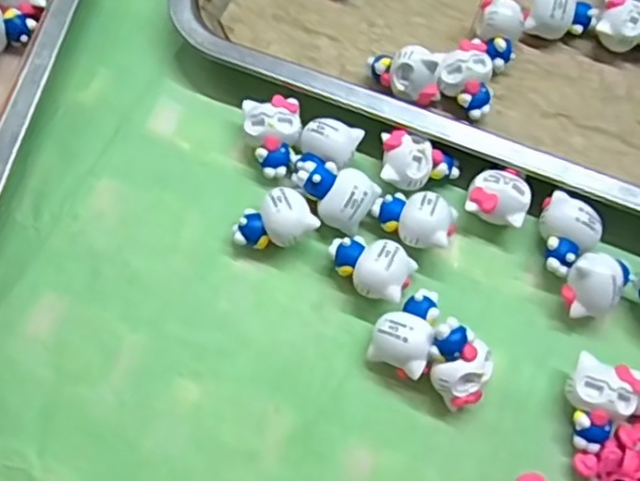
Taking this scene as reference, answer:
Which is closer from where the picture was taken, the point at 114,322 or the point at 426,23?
the point at 114,322

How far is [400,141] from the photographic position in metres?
0.29

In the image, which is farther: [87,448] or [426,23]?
[426,23]

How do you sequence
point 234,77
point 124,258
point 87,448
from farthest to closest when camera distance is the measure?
point 234,77, point 124,258, point 87,448

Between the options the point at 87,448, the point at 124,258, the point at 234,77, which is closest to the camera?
the point at 87,448

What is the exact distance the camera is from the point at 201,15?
318 millimetres

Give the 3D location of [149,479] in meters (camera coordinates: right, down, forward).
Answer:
(-0.064, 0.090, 0.252)

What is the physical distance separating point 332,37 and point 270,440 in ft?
0.63

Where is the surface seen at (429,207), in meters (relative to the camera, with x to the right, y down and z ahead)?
(0.045, -0.013, 0.273)

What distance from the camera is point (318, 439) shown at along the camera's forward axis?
258 millimetres

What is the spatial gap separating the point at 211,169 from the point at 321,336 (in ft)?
0.30

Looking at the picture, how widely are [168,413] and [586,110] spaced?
0.766ft

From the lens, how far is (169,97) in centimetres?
31.5

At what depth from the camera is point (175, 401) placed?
0.867 feet

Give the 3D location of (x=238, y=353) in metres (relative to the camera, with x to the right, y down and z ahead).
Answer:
(-0.033, 0.046, 0.272)

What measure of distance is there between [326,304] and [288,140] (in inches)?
2.88

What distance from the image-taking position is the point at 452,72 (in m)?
0.30

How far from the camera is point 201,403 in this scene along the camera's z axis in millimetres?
264

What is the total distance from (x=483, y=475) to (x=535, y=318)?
69 millimetres

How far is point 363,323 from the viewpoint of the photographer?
27.6cm

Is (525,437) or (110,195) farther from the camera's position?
(110,195)

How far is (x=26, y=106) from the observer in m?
0.29

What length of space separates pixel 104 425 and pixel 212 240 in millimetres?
86
